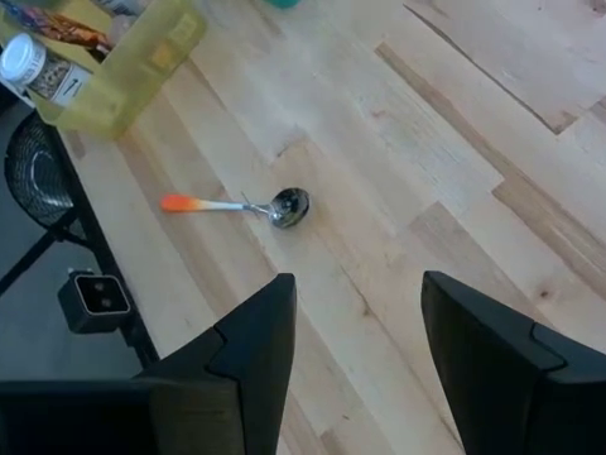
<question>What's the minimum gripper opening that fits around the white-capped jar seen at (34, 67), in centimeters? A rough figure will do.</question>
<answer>4 cm</answer>
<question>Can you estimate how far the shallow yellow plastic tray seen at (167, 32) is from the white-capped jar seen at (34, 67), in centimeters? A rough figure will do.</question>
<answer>12 cm</answer>
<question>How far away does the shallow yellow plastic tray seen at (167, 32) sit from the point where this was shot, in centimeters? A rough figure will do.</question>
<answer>40 cm</answer>
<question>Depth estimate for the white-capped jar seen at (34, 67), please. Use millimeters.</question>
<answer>359 mm</answer>
